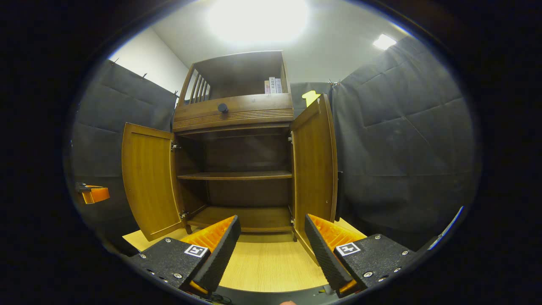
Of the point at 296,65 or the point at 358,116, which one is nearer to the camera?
the point at 358,116

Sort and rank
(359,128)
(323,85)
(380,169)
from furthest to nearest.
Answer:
(323,85) → (359,128) → (380,169)

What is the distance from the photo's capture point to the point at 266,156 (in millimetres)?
673

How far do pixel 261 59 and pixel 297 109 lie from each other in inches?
29.25

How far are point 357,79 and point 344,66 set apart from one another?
724 millimetres

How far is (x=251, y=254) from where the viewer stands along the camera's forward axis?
340mm

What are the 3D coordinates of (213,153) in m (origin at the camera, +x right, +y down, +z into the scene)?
(-0.302, -0.012, 0.650)

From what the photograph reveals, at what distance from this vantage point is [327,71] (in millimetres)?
1214

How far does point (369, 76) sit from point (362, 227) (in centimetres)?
116.7

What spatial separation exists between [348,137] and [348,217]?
683 millimetres

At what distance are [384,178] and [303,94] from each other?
1.127 metres

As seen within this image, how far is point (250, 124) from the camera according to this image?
40.2 cm

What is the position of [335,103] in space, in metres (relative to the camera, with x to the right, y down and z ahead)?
(0.603, -0.552, 1.090)

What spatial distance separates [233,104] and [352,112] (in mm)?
878

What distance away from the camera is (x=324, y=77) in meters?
1.208

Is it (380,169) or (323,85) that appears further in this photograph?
(323,85)

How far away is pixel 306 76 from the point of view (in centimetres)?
125.2

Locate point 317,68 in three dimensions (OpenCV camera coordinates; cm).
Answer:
(54.7, -119.2, 124.5)

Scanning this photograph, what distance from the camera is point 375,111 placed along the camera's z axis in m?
0.620

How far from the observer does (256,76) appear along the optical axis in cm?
68.9

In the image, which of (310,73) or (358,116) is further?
(310,73)

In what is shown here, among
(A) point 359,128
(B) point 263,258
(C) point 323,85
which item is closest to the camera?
(B) point 263,258

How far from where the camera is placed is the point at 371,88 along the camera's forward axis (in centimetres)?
62.1
